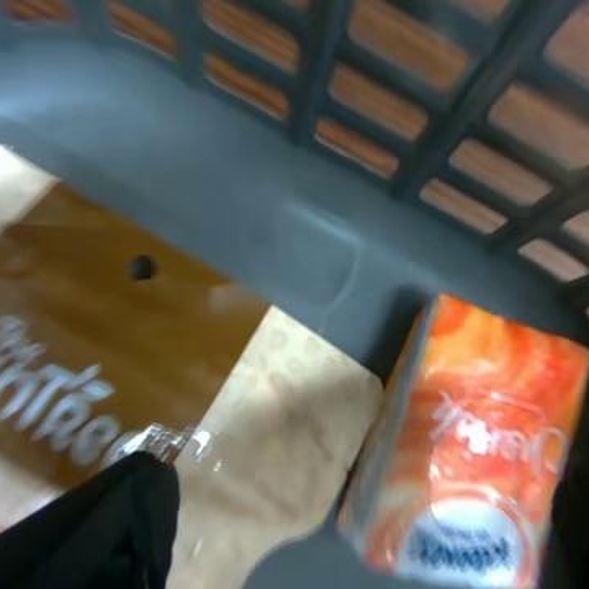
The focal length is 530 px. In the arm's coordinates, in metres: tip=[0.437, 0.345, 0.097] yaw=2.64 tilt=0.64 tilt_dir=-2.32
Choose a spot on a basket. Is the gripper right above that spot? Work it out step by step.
Basket: pixel (529, 138)
Going straight down, the gripper lands at: (317, 442)
Gap right in the picture ≈ 0.041 m
Gap up in the picture ≈ 0.074 m
Picture right, in the arm's axes = (cos(yaw), sin(yaw)) = (cos(2.64), sin(2.64)) = (-0.877, 0.481)
Picture up, in the arm's axes = (-sin(yaw), cos(yaw)) = (-0.481, -0.877)
Move = gap right · picture right + gap up · picture up = 0.041 · (-0.877, 0.481) + 0.074 · (-0.481, -0.877) = (-0.072, -0.045) m
New position = tip + move = (0.437, 0.345) + (-0.072, -0.045) = (0.365, 0.300) m
Length of the move = √((-0.072)² + (-0.045)²) = 0.085 m
Lined up (within 0.02 m)? 0.085 ≥ 0.02, so no
